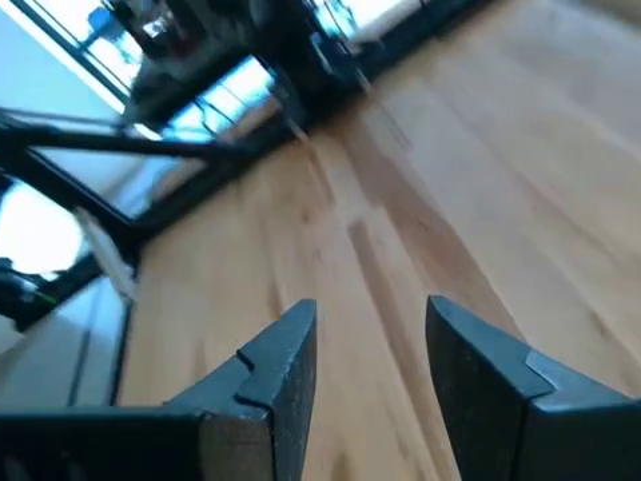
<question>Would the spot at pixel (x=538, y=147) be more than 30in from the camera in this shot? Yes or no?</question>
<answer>no</answer>
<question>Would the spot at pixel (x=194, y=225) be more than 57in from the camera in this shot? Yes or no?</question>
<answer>no</answer>
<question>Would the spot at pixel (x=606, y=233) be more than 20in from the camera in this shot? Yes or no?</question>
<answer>no</answer>
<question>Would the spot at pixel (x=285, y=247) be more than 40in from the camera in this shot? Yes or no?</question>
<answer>no</answer>
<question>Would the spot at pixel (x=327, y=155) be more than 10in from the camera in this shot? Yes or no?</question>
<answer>yes</answer>
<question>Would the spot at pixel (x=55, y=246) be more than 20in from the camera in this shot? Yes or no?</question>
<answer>yes</answer>
